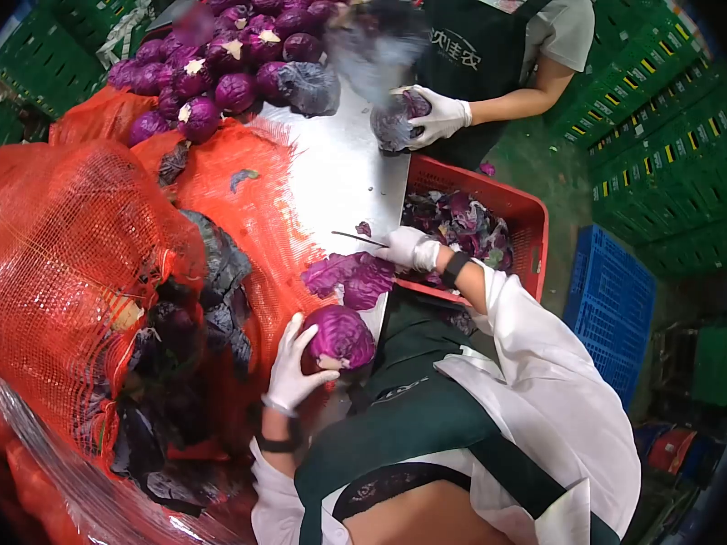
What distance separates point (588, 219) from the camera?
138.4 cm

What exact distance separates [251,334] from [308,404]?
0.186m

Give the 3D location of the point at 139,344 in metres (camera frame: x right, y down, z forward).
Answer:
(-0.212, 0.070, 0.195)

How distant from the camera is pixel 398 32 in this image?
33.1 centimetres

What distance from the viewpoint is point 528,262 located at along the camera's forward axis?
87.3cm

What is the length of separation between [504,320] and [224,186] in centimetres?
63.5

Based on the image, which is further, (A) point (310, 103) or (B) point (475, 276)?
(A) point (310, 103)

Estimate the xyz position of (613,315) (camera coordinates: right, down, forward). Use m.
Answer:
(1.544, 0.269, 1.189)

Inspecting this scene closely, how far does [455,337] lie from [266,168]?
55.4 cm

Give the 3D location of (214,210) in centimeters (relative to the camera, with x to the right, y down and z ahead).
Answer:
(-33.4, -13.8, 55.2)

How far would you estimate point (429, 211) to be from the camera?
0.946 m

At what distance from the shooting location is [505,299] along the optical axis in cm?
34.0

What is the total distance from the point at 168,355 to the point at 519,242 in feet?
3.631

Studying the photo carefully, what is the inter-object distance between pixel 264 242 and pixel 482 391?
19.09 inches

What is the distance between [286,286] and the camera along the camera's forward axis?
537 millimetres

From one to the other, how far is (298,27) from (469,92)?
0.508 m

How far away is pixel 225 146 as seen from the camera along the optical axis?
584 millimetres

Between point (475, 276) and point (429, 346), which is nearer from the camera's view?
point (475, 276)

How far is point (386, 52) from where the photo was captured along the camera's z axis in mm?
355

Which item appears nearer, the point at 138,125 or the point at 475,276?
the point at 475,276

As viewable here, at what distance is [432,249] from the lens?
0.404 metres
